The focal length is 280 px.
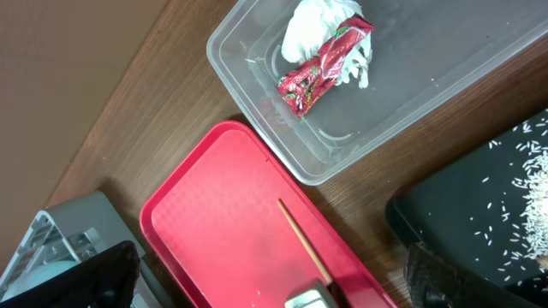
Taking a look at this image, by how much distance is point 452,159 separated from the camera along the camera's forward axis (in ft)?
1.001

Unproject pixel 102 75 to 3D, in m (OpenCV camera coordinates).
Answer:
(-0.278, -0.127, 0.453)

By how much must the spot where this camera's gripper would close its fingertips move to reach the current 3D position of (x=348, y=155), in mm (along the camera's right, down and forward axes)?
(72, -33, 161)

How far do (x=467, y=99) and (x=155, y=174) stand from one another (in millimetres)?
465

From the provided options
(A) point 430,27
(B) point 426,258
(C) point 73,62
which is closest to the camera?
(B) point 426,258

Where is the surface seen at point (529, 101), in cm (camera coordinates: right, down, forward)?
(25.4, -5.1, 27.0)

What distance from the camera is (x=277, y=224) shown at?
0.403 metres

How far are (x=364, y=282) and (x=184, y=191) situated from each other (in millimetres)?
305

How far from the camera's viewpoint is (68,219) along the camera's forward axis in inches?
18.82

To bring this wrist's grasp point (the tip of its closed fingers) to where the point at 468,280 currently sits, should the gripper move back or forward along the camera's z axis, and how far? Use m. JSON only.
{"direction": "back", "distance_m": 0.028}

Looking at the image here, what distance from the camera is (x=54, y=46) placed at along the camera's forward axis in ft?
1.179

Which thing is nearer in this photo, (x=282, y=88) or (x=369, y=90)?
(x=369, y=90)

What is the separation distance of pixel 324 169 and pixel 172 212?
1.051ft

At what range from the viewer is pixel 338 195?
36.3cm

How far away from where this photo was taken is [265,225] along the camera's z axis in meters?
0.412

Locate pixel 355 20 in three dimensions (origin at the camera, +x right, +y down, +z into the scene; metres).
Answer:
(0.079, -0.124, 0.259)

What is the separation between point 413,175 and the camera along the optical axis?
0.323 meters

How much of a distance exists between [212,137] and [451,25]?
1.055 ft

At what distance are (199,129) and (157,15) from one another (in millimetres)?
187

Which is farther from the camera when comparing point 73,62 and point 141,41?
point 141,41

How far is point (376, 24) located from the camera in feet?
1.014

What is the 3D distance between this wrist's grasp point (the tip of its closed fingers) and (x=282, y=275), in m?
0.353

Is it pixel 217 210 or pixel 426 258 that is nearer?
pixel 426 258

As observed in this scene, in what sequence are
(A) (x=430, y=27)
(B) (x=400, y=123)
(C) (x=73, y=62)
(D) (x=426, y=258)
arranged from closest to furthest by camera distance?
1. (D) (x=426, y=258)
2. (B) (x=400, y=123)
3. (A) (x=430, y=27)
4. (C) (x=73, y=62)

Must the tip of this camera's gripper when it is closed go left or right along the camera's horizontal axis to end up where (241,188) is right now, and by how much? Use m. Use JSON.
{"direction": "left", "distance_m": 0.045}

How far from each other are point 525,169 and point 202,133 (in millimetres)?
398

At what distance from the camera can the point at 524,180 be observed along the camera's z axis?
11.03 inches
